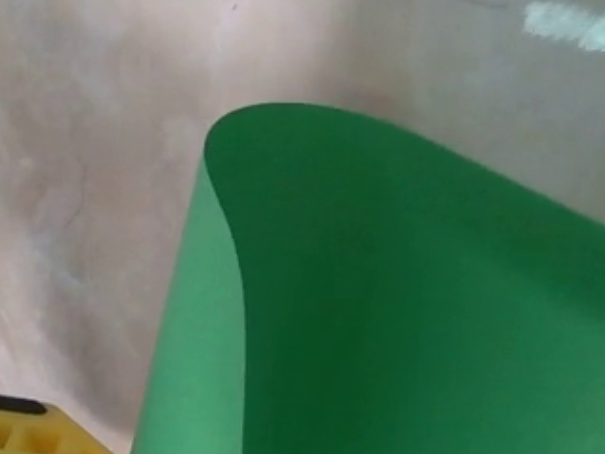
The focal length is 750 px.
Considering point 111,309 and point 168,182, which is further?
point 111,309

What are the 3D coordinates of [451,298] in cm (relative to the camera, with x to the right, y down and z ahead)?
(2.0, 1.0, 10.3)

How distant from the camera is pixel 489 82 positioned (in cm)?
10.9

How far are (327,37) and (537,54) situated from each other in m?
0.04

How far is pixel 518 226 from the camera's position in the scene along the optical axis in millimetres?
105

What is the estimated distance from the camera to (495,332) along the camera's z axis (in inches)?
3.99

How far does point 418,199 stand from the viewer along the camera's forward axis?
110 millimetres

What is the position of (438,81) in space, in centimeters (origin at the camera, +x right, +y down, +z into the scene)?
(2.0, -2.2, 11.5)

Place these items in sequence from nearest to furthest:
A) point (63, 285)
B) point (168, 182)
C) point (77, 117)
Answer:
point (168, 182), point (77, 117), point (63, 285)

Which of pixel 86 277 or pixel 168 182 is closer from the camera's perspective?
pixel 168 182

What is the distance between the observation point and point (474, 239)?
0.341 feet

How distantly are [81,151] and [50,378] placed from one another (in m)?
0.10

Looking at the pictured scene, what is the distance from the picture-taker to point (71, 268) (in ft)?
0.73

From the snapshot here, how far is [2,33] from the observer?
0.728 ft

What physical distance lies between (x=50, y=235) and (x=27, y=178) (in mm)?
20

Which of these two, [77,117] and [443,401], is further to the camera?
[77,117]

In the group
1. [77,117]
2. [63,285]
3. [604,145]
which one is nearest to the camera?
[604,145]

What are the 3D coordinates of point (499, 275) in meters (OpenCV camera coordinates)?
(0.026, 0.006, 0.100)

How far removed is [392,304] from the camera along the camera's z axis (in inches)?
4.14

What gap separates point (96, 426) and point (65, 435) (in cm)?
5.4

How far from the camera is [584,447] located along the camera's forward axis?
100 mm

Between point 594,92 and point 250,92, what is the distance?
0.07m
